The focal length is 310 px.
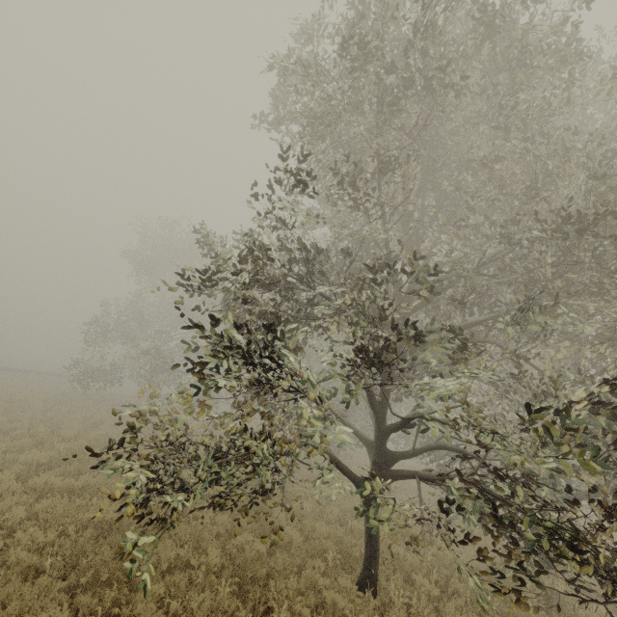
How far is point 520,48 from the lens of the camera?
19.2ft

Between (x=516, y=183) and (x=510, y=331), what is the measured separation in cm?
413

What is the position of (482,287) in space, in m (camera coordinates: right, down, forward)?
(4.30, -0.51, 7.62)

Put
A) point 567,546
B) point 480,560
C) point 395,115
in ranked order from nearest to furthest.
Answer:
1. point 567,546
2. point 480,560
3. point 395,115

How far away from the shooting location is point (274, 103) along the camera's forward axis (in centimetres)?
891

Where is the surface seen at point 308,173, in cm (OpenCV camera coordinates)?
(-1, -188, 428)

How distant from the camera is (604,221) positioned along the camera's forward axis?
490 cm

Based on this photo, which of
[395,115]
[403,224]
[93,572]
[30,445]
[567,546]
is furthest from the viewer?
[30,445]

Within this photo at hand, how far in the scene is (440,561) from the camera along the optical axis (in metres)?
8.14

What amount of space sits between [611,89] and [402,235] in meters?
5.04

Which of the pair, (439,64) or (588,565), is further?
(439,64)

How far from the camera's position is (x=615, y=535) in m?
14.3

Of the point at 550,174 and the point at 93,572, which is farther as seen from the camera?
the point at 550,174

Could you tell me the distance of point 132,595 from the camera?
15.3 feet

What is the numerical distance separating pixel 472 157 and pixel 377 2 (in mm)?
3751

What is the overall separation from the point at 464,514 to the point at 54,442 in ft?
47.6

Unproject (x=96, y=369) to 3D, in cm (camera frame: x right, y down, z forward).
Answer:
(-1700, 492, 2478)

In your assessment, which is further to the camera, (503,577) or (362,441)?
(362,441)

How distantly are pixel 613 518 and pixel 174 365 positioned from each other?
16.7 feet

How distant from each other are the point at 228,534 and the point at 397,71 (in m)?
10.7

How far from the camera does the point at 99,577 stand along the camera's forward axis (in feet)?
16.8

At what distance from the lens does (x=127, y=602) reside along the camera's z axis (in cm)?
459

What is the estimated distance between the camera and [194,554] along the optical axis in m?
6.47
